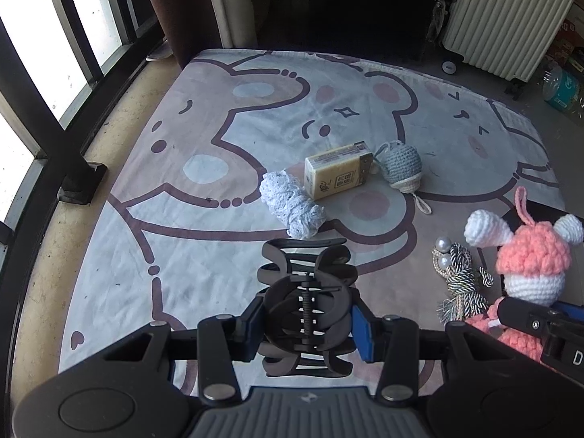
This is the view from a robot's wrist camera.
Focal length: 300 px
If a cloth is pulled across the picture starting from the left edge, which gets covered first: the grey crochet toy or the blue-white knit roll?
the blue-white knit roll
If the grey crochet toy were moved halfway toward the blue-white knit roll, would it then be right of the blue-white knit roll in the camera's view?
yes
